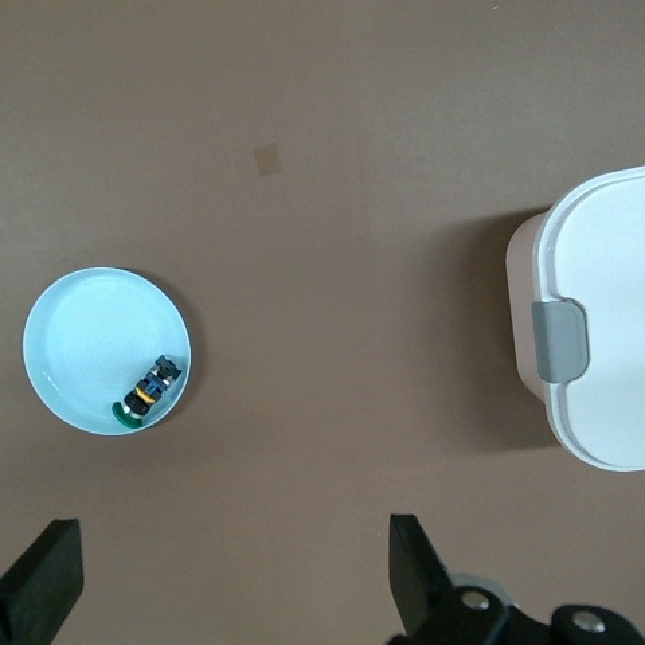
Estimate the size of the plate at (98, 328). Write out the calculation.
Actual size ≈ 18.4 cm
Opposite edges: (23, 351), (190, 351)
Size in pixels = 190 - 23 = 167 px
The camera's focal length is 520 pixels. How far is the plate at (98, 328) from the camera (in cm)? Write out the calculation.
Distance from the camera = focal length · actual size / size in pixels = 520 · 18.4 / 167 = 57.3 cm
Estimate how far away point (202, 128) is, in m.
0.54
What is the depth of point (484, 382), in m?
0.56
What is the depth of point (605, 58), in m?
0.51
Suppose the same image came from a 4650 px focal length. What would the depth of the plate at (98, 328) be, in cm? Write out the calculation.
Distance from the camera = focal length · actual size / size in pixels = 4650 · 18.4 / 167 = 512.3 cm
